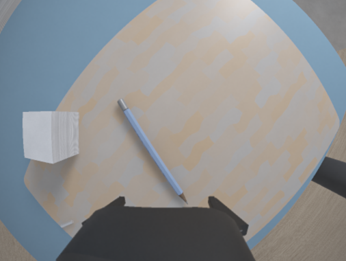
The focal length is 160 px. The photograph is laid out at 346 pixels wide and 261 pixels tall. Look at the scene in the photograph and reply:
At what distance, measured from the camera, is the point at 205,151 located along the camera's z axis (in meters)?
0.17

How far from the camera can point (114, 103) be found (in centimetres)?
17.3

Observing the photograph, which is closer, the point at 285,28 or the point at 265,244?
the point at 285,28

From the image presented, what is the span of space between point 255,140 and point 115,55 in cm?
19.2

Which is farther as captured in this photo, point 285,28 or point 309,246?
point 309,246

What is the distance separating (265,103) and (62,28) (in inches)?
11.71

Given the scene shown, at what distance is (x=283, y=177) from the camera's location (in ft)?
0.58

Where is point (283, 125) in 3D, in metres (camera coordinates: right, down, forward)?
(0.139, -0.008, 0.171)

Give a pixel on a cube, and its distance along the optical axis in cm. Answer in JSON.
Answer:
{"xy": [50, 135], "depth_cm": 12.6}

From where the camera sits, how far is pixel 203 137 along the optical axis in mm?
174

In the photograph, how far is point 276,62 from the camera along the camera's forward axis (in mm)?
165

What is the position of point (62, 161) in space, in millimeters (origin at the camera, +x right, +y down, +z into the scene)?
(-149, 40, 180)

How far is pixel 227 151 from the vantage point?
17.5 cm

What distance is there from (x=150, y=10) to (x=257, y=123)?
0.19 metres

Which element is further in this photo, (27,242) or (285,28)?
(27,242)

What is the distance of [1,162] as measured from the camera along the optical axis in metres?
0.19

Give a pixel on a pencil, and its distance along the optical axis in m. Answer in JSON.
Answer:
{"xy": [150, 148], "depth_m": 0.169}

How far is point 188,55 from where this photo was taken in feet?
0.55

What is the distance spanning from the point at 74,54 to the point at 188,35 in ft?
0.49
